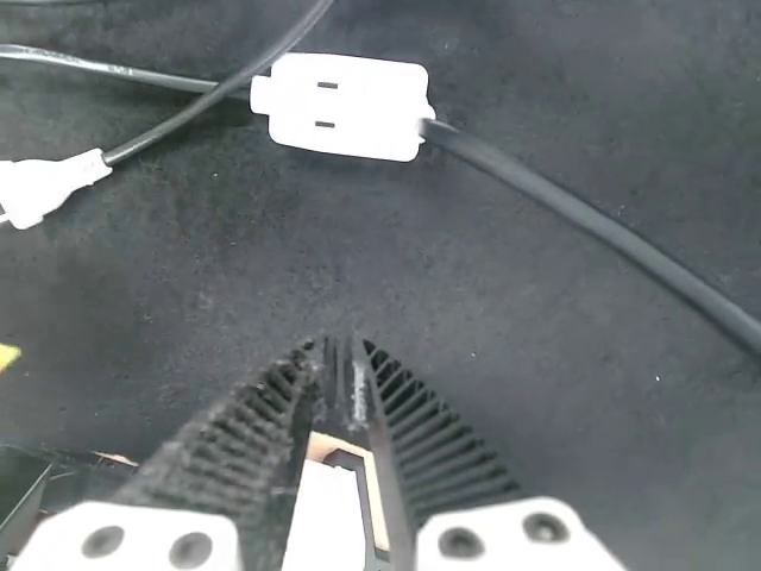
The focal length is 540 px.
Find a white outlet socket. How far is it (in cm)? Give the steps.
Position in the image: (343, 105)
Edges: (250, 94), (436, 116)
Size in the image = sqrt((436 - 250)^2 + (116 - 94)^2) = 187 px
True size ≈ 6.1 cm
Distance = focal length * true size / size in the image = 540 * 6.1 / 187 = 17.6 cm
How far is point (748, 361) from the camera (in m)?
0.218
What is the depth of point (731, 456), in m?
0.236
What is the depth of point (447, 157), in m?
0.191
